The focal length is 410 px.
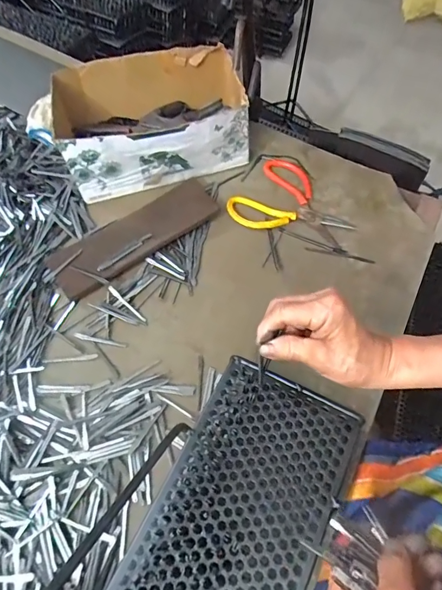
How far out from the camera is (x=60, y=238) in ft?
2.031

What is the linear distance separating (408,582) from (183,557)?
0.173 m

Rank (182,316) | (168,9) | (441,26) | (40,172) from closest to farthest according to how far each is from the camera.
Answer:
(182,316)
(40,172)
(168,9)
(441,26)

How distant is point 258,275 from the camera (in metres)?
0.583

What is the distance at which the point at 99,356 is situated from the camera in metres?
0.520

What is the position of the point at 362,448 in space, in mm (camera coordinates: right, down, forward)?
(153, 166, 444)

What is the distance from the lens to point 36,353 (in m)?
0.517

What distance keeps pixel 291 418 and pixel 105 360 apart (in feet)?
0.804

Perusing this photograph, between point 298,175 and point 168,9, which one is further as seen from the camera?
point 168,9

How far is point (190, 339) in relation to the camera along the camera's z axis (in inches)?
20.86

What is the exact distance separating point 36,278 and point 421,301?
0.921 meters

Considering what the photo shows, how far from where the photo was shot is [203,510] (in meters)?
0.363

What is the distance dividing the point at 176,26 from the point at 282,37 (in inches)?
32.95

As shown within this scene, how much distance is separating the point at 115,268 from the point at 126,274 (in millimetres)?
19

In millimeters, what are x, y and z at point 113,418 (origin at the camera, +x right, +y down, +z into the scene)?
(-124, 142, 475)

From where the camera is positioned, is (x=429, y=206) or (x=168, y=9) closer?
(x=429, y=206)

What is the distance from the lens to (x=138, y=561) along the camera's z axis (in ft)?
1.131

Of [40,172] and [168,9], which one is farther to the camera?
[168,9]

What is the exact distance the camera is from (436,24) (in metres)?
1.910

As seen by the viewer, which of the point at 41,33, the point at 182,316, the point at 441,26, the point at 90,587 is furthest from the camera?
the point at 441,26

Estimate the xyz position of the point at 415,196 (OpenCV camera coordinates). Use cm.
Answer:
(30.6, -15.4, 64.6)

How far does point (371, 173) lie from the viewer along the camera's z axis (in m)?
0.685

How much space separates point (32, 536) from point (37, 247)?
1.244ft
